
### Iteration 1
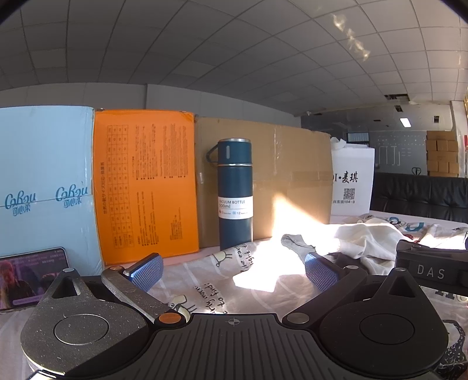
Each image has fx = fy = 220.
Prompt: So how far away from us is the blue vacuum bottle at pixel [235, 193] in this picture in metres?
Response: The blue vacuum bottle at pixel [235, 193] sits about 0.38 m away.

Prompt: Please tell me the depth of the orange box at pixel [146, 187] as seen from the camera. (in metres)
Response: 0.37 m, roughly.

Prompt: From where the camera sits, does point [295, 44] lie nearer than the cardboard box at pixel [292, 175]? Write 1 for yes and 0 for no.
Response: 0


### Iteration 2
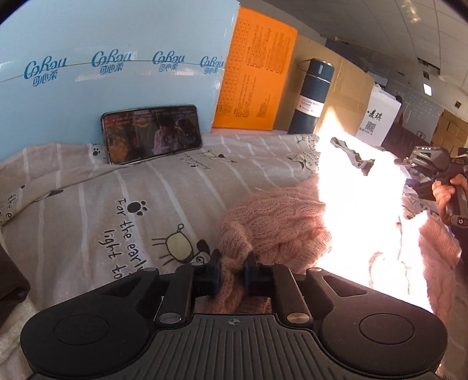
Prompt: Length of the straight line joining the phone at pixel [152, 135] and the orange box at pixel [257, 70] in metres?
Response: About 0.29 m, straight-line.

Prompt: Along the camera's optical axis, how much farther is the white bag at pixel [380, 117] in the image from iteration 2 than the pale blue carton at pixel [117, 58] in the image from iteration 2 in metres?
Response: It's 0.52 m deeper.

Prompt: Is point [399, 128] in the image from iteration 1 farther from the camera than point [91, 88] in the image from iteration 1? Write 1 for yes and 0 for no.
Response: 1

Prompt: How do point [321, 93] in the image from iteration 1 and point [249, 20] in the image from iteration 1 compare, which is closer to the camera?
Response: That would be point [249, 20] in the image from iteration 1.

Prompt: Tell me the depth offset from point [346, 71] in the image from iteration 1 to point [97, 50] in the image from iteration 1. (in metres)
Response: Approximately -0.84 m.

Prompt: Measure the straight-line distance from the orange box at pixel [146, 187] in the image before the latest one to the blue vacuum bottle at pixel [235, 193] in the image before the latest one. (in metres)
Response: Around 0.16 m, point to point.

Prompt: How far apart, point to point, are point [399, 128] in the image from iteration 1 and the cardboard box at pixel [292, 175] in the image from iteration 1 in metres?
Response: Best guess: 6.12 m.

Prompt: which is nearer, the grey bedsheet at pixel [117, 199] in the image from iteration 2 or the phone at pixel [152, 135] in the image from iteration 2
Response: The closer one is the grey bedsheet.

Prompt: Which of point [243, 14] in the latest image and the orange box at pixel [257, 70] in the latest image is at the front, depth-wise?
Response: Point [243, 14] in the latest image, I think.

